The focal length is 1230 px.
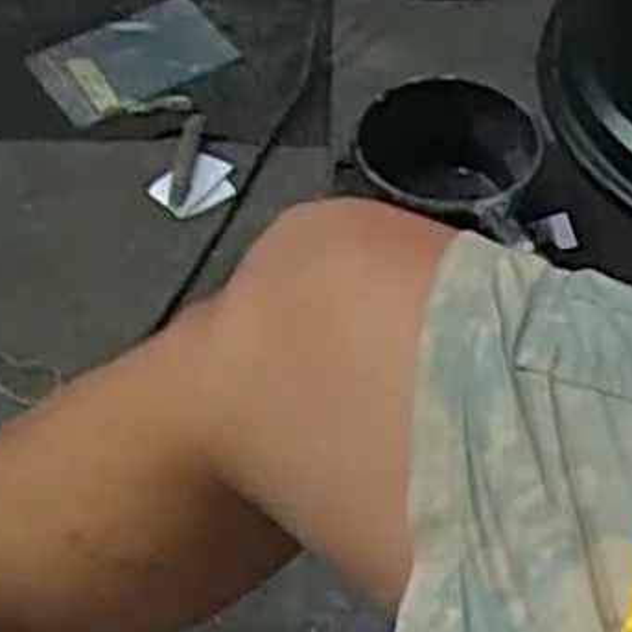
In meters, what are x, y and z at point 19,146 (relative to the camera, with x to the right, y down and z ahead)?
(-0.236, -0.134, 1.021)

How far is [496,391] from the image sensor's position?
40.7 cm

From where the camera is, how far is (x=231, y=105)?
3.504 ft

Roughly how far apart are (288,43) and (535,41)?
22.0 cm

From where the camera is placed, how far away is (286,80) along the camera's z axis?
108.8 centimetres

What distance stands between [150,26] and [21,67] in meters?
0.114

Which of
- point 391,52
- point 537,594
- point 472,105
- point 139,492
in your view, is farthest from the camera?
point 391,52

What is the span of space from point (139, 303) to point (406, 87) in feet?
0.813

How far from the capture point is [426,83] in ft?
2.984

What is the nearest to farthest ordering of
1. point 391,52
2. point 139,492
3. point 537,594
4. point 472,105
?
point 537,594, point 139,492, point 472,105, point 391,52

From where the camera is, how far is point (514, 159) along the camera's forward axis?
37.43 inches

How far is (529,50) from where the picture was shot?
111.1cm

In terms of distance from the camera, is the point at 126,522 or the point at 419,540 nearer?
the point at 419,540

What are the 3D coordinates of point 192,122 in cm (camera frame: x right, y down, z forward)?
(-9.7, -15.4, 100.8)

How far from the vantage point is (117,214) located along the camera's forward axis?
3.157 feet

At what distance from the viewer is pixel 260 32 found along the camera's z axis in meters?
1.106

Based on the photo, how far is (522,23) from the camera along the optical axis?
1.126m

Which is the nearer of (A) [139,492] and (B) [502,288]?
(B) [502,288]

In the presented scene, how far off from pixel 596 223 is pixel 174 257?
0.325 m

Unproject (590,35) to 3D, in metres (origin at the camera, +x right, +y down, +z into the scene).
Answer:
(0.243, -0.247, 1.089)

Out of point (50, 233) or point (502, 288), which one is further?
point (50, 233)

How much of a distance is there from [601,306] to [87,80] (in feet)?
2.384

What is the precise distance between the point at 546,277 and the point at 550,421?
6.4 centimetres
